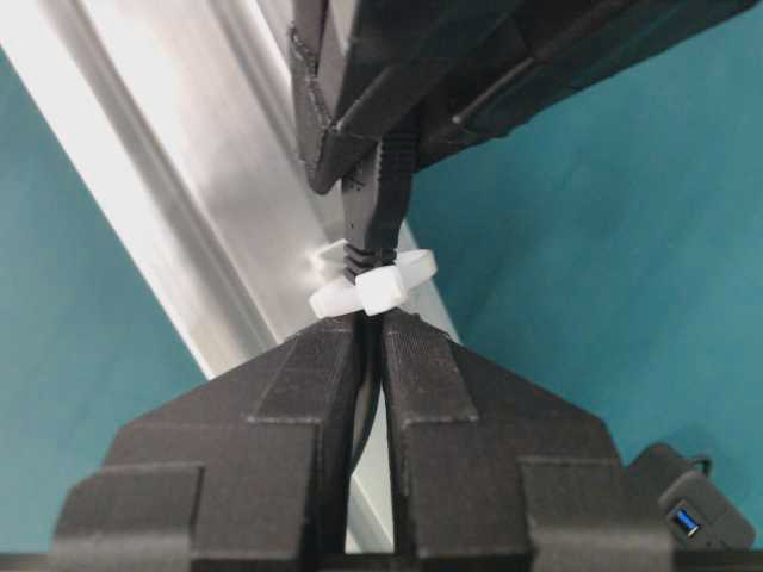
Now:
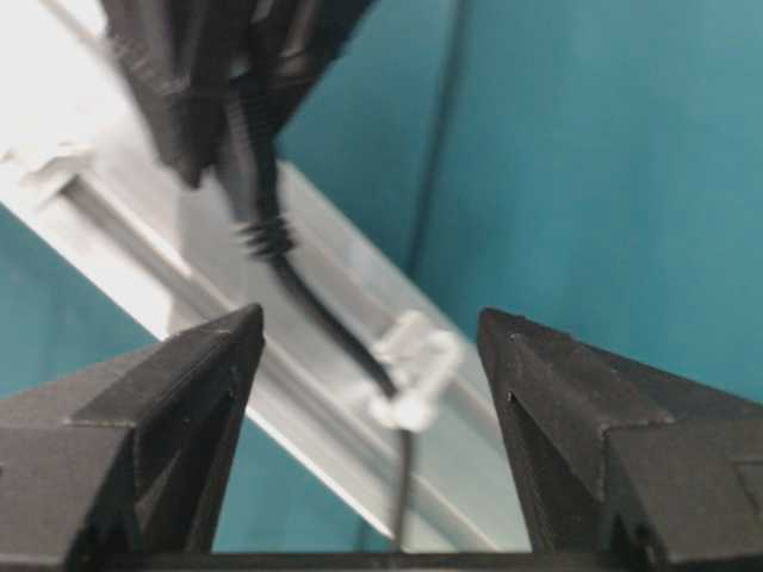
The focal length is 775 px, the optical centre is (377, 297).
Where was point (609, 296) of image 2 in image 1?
[608, 280]
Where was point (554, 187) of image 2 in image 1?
[600, 137]
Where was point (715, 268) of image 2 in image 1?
[732, 292]
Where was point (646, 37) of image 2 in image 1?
out of view
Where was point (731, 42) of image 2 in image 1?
out of view
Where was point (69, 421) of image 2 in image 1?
on the gripper
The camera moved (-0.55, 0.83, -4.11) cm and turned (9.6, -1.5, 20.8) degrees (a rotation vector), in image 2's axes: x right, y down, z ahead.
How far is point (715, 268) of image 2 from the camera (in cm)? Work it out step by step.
Match in image 1: (732, 292)
Lens distortion: small
Corrected for the turn = (732, 292) rotated by (-9.6, 1.5, -20.8) degrees = (754, 289)
Parallax in x = 754 - 715 = 39 px
Pixels from centre = 754 - 377 = 377 px
Depth = (focal length × move right - pixels from centre × move ahead) / parallax = (775 × (-0.55) - 377 × (-4.11)) / 39 = (-426.25 - (-1549.47)) / 39 = 1123.22 / 39 = 28.8 cm
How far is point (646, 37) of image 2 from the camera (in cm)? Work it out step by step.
Match in image 1: out of view, so can't triangulate
Depth ≈ 27.8 cm
